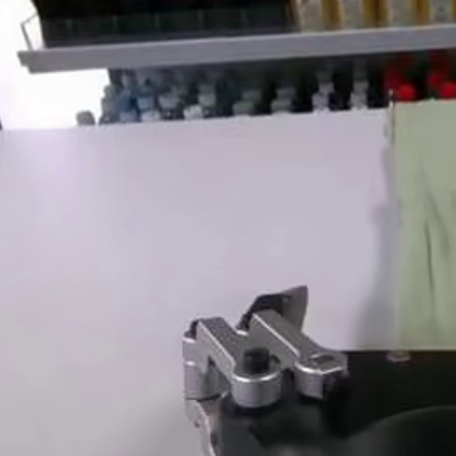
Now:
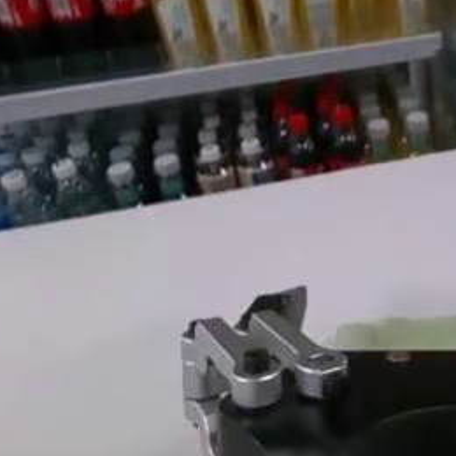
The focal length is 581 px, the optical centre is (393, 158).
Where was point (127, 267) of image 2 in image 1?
[246, 158]
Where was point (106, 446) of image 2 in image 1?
[217, 275]
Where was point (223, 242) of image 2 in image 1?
[329, 150]
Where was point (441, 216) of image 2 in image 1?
out of view
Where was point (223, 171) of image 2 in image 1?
hidden
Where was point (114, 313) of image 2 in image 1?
[233, 188]
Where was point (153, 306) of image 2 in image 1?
[265, 187]
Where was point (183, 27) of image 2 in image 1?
out of view
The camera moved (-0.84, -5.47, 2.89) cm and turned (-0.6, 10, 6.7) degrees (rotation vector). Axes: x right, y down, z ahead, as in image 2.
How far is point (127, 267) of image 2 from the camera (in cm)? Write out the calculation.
In image 1: (246, 158)
Lens distortion: small
With the camera's turn undone = (246, 158) rotated by (0.6, -10, -6.7) degrees = (133, 176)
Shift in y = 176 - 267 = -91 px
Pixels from centre = 176 - 158 = 18 px
Depth = (focal length * move down - pixels from centre * move ahead) / shift = (581 * (-5.47) - 18 * 2.89) / (-91) = (-3178.07 - 52.02) / (-91) = -3230.09 / (-91) = 35.5 cm
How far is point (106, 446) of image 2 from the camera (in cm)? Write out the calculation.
In image 1: (217, 275)
Lens distortion: small
With the camera's turn undone = (217, 275) rotated by (0.6, -10, -6.7) degrees = (116, 304)
Shift in y = 304 - 446 = -142 px
Pixels from centre = 304 - 158 = 146 px
Depth = (focal length * move down - pixels from centre * move ahead) / shift = (581 * (-5.47) - 146 * 2.89) / (-142) = (-3178.07 - 421.94) / (-142) = -3600.01 / (-142) = 25.4 cm
